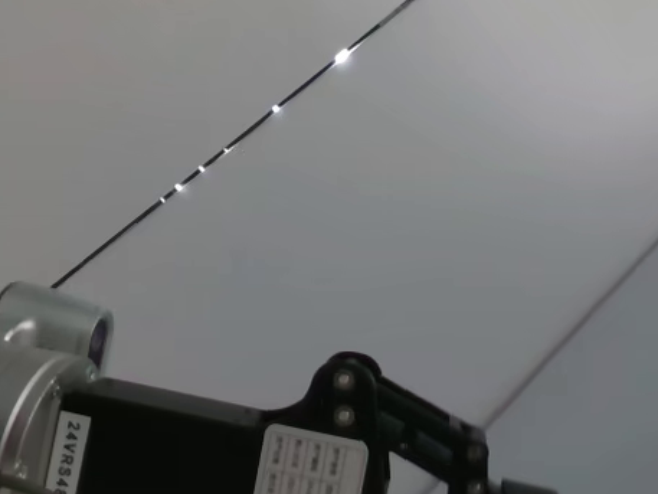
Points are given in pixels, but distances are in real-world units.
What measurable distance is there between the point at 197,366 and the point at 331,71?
28.0 cm

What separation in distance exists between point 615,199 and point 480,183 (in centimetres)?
15.4

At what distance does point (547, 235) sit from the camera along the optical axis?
0.843 meters

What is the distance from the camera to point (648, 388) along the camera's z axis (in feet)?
2.388

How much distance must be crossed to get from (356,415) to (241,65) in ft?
1.725

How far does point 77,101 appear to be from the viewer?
0.692 m

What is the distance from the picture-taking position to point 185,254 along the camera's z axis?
728mm

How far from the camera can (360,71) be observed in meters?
0.778

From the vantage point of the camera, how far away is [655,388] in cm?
72.3

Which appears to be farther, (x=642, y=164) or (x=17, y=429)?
(x=642, y=164)

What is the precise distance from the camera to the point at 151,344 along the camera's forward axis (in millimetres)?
719

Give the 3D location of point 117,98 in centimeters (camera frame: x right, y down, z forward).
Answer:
(-16.8, -11.8, 70.3)

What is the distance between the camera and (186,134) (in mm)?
725

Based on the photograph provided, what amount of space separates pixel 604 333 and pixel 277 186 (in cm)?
34.2

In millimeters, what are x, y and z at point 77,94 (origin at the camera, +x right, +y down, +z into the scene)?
(-196, -119, 692)

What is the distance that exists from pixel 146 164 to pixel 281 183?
11.5 cm

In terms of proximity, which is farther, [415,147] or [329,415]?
[415,147]

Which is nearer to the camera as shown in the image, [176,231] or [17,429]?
[17,429]

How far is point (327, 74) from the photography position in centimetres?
76.7

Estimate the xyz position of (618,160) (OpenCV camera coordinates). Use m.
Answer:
(0.293, -0.087, 0.871)

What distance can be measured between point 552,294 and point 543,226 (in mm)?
67

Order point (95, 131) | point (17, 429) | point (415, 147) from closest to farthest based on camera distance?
point (17, 429) → point (95, 131) → point (415, 147)

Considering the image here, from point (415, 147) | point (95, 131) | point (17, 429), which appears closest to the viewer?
point (17, 429)
